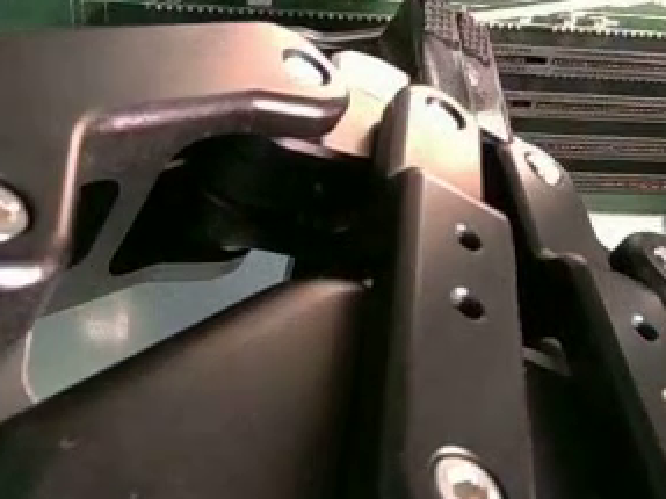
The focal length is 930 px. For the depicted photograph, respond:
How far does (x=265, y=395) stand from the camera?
7.7 cm

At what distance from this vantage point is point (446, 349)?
0.268 ft

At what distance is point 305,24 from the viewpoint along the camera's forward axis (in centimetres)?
15.8

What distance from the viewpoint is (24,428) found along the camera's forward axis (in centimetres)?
6.6

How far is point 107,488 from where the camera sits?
0.209 feet

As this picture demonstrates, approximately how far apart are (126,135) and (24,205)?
0.018 metres

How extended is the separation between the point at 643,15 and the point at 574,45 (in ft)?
0.044

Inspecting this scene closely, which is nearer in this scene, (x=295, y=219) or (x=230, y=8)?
(x=295, y=219)

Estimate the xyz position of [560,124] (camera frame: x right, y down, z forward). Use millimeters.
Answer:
(45, -25, 179)

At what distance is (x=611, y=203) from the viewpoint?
0.202 m

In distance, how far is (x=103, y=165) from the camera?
0.092 metres

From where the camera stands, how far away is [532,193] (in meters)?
0.120

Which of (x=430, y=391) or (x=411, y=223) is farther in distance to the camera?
(x=411, y=223)

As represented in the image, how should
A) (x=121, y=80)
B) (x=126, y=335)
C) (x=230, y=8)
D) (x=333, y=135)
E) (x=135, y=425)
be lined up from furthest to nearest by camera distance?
(x=126, y=335) > (x=230, y=8) > (x=333, y=135) > (x=121, y=80) > (x=135, y=425)

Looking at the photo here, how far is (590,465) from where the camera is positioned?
0.290 ft

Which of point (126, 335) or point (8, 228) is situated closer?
point (8, 228)

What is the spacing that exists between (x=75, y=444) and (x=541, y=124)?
0.437 ft

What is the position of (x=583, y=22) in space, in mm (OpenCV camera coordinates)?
(45, -41, 163)

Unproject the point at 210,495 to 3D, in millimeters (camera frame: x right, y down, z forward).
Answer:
(-9, 18, 67)

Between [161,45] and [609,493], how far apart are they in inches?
2.60

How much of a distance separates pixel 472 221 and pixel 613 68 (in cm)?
8.3

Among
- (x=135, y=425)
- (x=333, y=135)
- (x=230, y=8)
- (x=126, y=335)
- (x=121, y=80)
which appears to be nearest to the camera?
(x=135, y=425)

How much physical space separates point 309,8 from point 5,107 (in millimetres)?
82
